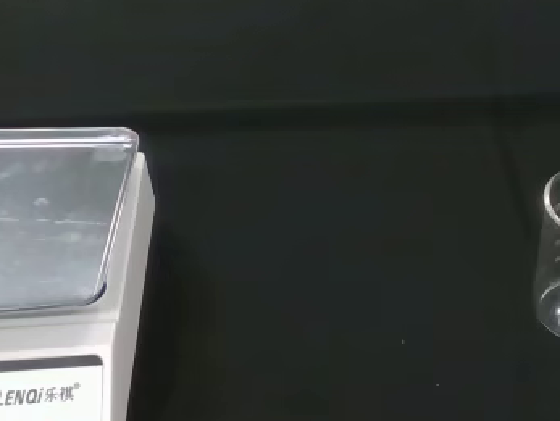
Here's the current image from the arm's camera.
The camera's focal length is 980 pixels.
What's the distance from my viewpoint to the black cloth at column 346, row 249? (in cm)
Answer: 69.0
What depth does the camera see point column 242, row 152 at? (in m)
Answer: 0.770
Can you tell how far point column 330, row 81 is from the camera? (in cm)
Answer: 83.2
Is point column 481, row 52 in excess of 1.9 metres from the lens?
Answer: Nope.
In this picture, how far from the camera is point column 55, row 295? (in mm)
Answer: 584
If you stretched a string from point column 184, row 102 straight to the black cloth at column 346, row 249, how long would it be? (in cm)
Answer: 21.4
